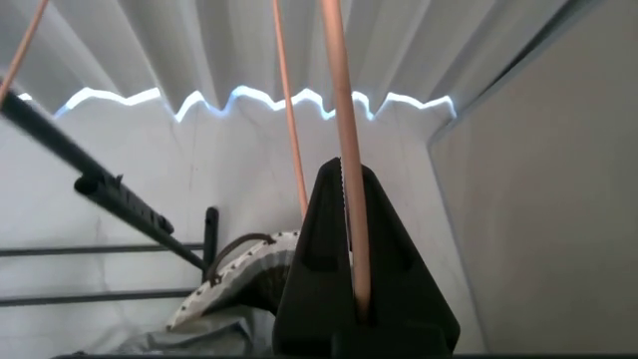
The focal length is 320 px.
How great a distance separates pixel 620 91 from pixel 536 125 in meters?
0.199

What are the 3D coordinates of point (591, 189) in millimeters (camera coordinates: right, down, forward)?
(645, 23, 747)

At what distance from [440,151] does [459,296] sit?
54.1 centimetres

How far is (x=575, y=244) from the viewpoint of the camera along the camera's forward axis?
0.779m

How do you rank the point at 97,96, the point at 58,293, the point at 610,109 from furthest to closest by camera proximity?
the point at 97,96
the point at 58,293
the point at 610,109

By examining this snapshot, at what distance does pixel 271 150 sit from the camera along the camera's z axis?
1234 mm

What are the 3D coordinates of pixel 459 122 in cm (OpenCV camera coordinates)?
(52.6, -21.3, 118.8)

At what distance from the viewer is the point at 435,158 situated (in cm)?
129.1

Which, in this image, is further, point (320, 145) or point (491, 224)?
point (320, 145)

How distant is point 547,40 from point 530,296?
70.8cm

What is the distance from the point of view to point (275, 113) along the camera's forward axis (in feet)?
4.241

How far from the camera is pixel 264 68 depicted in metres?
1.125

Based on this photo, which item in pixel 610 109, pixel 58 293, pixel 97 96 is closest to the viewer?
pixel 610 109

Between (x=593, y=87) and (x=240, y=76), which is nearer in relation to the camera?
(x=593, y=87)

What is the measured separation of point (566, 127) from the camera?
0.807 meters

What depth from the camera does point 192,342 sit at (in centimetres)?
60.7

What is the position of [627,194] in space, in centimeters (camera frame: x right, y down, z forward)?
(66.3, 3.2, 68.0)

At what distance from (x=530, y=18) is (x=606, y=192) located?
613mm

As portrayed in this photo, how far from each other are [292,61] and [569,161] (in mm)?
855

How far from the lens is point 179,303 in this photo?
996mm

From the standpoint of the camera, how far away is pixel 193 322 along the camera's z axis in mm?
635

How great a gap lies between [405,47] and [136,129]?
39.08 inches
